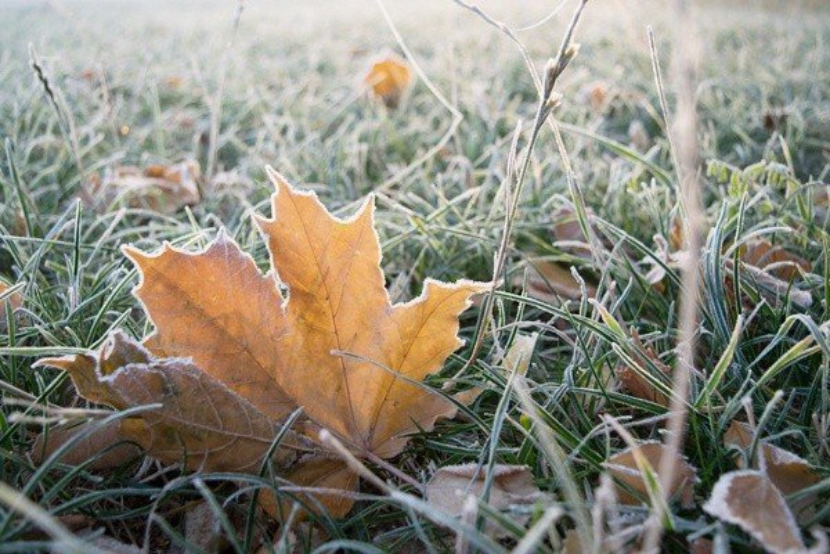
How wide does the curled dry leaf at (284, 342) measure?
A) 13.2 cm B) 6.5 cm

A) 13.2 cm

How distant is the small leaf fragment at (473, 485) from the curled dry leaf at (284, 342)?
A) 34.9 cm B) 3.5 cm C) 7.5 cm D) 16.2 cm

C) 7.5 cm

